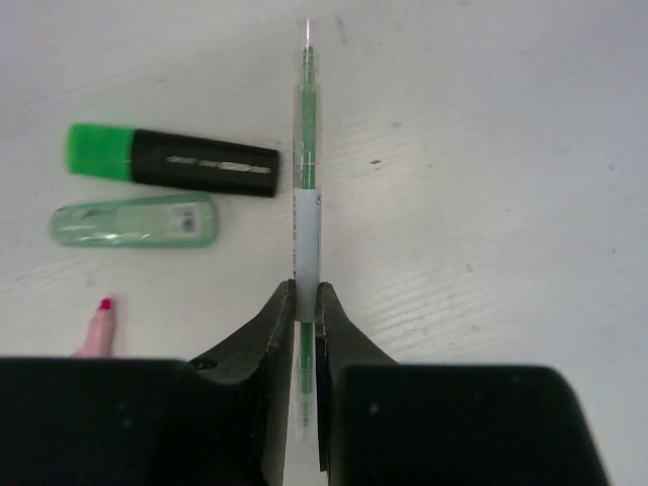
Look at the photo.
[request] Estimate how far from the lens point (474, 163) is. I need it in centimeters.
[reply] Approx. 20.4 centimeters.
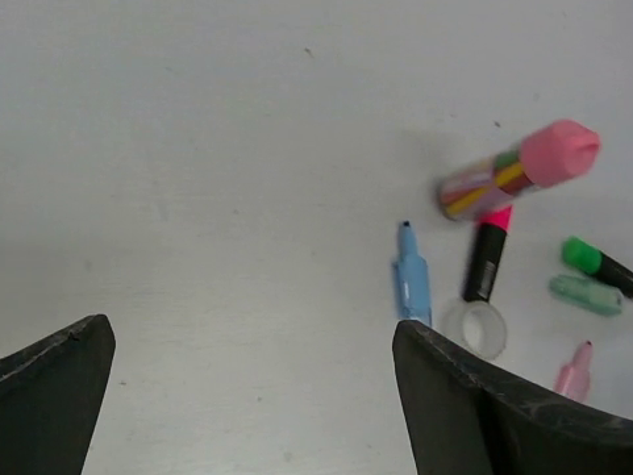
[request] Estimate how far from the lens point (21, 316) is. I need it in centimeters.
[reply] Approx. 30.4 centimeters.
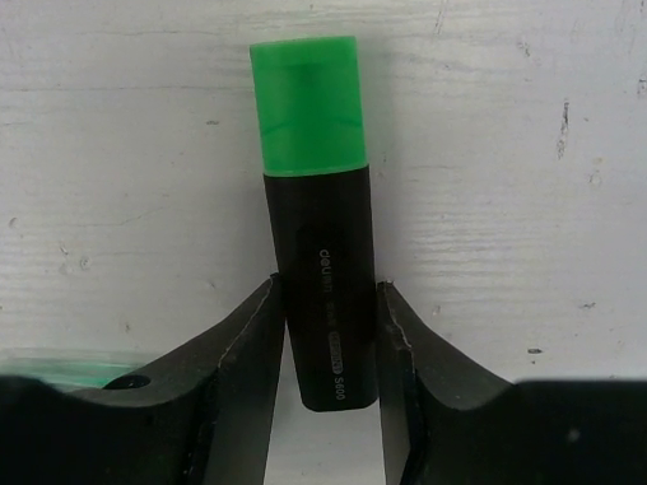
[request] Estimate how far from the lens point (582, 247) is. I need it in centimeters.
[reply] Approx. 14.5 centimeters.
